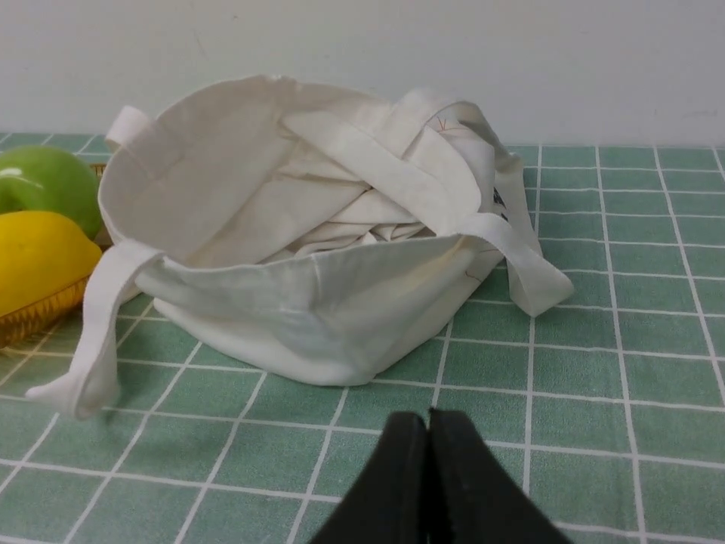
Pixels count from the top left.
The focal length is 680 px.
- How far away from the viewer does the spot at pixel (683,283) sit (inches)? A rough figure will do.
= 17
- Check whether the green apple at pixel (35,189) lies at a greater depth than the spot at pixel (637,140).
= nope
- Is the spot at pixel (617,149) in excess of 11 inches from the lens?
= yep
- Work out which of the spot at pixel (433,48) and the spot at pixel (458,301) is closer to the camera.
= spot at pixel (458,301)
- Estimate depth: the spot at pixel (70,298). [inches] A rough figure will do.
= 16
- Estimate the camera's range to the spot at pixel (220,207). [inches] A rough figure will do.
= 17
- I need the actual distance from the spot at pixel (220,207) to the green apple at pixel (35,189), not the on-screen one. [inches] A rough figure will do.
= 5
